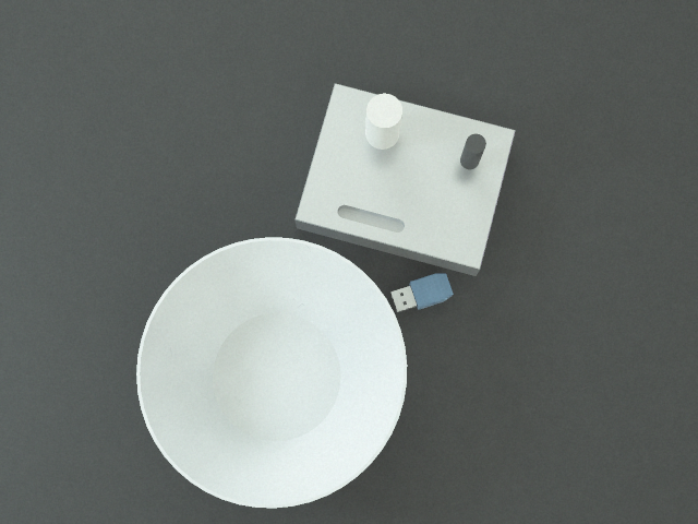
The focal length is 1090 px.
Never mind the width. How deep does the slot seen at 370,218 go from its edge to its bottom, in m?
Roughly 0.007 meters

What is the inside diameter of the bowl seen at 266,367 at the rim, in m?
Roughly 0.140 meters

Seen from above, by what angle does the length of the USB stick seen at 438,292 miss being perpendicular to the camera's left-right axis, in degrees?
Roughly 72 degrees

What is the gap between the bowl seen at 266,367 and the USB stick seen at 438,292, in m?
Roughly 0.027 meters

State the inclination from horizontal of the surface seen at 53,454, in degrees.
Roughly 0 degrees

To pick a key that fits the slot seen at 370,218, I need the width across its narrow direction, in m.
Roughly 0.008 meters

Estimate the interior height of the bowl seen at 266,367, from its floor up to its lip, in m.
Roughly 0.039 meters

